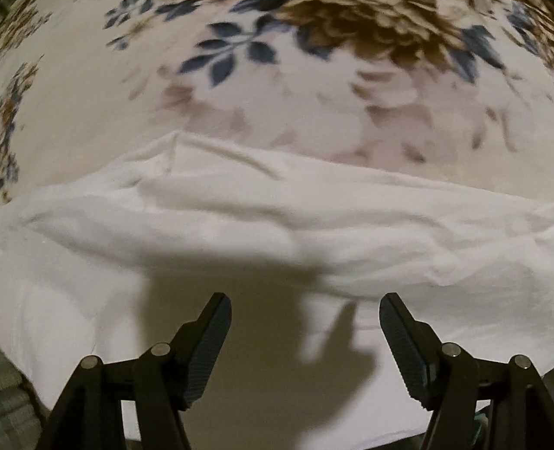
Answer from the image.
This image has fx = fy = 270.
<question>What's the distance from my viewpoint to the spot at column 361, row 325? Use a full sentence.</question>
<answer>Seen from the camera, the spot at column 361, row 325 lies at a depth of 0.121 m.</answer>
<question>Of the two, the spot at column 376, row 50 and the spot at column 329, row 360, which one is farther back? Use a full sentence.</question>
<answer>Comparing how far the spot at column 376, row 50 and the spot at column 329, row 360 are from the camera, the farther is the spot at column 376, row 50.</answer>
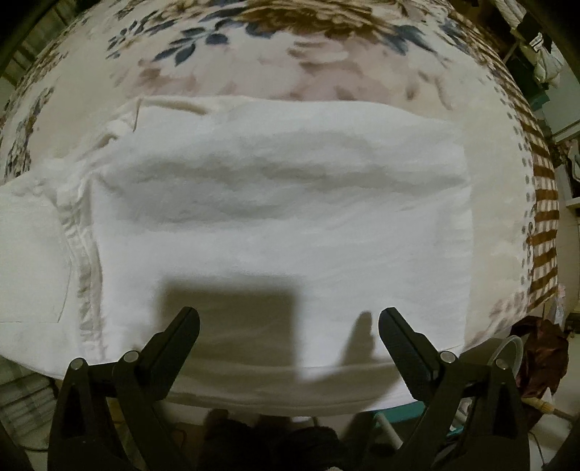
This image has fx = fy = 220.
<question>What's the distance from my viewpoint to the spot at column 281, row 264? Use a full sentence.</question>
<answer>Seen from the camera, the spot at column 281, row 264 lies at a depth of 0.138 m.</answer>
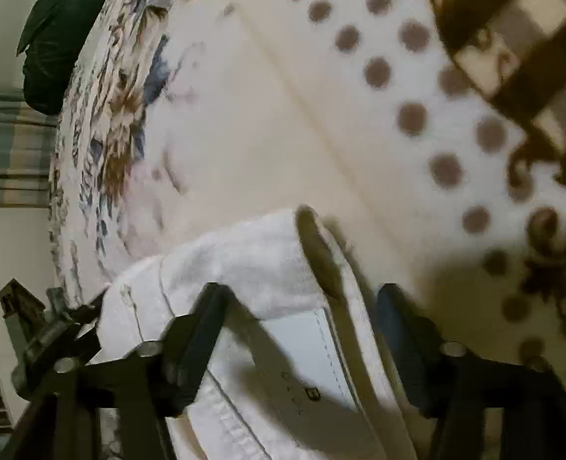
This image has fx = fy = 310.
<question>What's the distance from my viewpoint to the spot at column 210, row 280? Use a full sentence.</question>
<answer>Seen from the camera, the spot at column 210, row 280 lies at a depth of 0.132 m.</answer>
